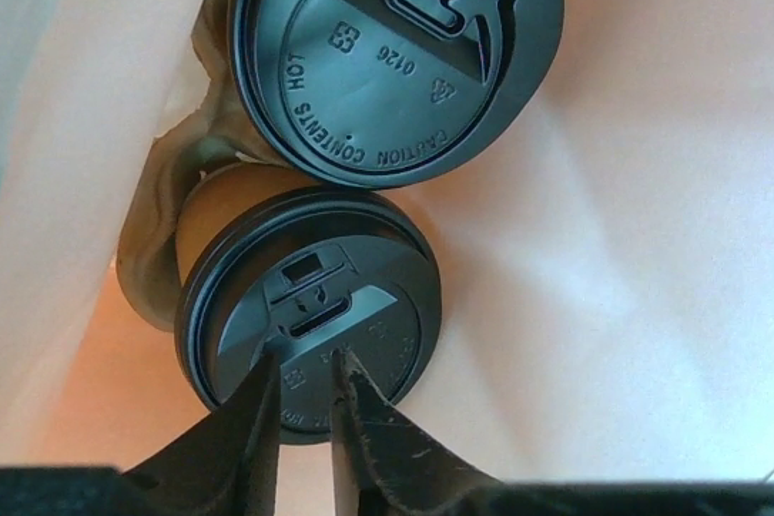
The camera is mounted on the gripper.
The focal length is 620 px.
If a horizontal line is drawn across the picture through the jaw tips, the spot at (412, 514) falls below it.
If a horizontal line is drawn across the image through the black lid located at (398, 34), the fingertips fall below it.
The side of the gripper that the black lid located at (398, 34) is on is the right.
